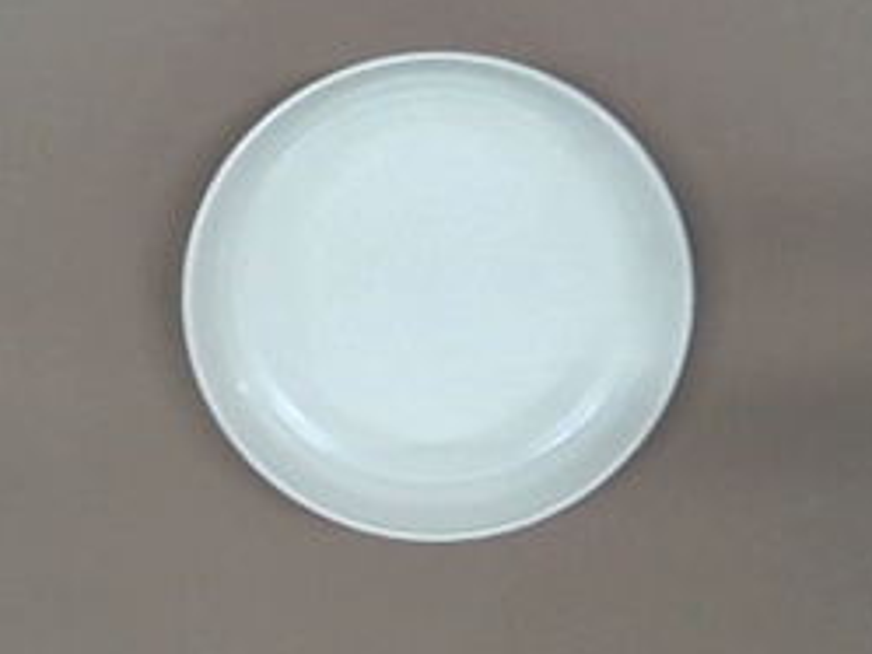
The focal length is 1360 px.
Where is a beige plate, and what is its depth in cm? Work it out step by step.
Pixel: (439, 299)
Endpoints: (180, 297), (695, 297)
Span in the image = 695 - 180 = 515 px
True span ~ 20.2 cm
Distance from the camera = focal length * true span / span in the image = 1360 * 20.2 / 515 = 53.3 cm
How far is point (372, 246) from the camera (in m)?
0.55
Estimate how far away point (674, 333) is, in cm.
53.8
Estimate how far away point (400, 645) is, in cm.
58.9
